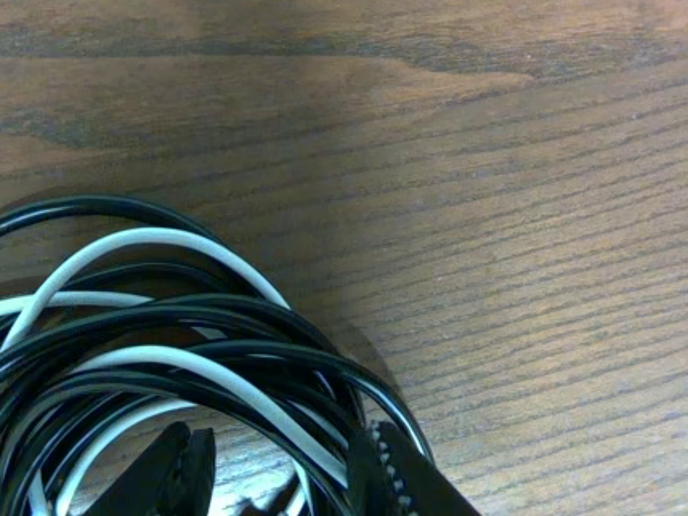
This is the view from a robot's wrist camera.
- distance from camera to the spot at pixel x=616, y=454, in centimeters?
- approx. 14.3 cm
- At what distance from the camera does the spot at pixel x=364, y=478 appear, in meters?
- approx. 0.088 m
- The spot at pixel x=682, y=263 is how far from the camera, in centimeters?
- approx. 15.0 cm
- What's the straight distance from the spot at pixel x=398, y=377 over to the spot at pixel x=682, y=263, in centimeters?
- approx. 8.5 cm
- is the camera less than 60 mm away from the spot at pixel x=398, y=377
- no
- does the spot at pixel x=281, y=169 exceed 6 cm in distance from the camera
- yes
